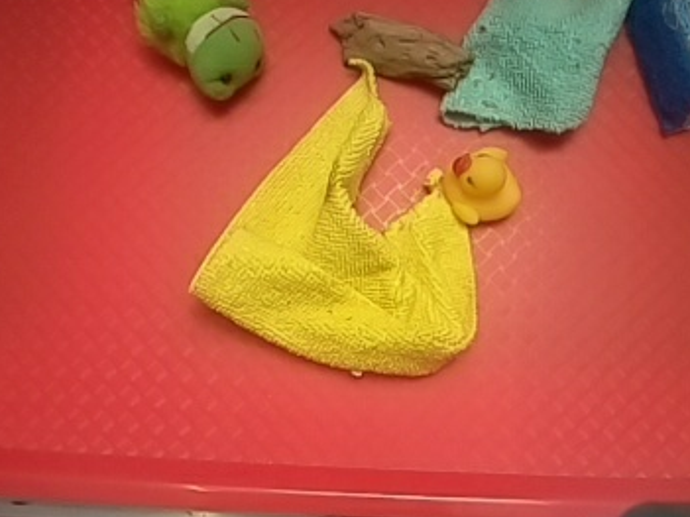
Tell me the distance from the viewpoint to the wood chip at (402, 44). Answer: roughly 31.3 cm
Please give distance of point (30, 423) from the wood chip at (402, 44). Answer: roughly 24.8 cm
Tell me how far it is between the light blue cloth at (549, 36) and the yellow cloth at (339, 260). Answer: roughly 14.6 cm
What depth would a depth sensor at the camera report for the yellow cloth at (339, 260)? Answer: roughly 29.2 cm
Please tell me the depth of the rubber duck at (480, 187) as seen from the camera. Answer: roughly 29.7 cm
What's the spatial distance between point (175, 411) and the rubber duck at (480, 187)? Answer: roughly 17.2 cm
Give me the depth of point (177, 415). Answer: roughly 29.0 cm
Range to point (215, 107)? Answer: roughly 31.9 cm
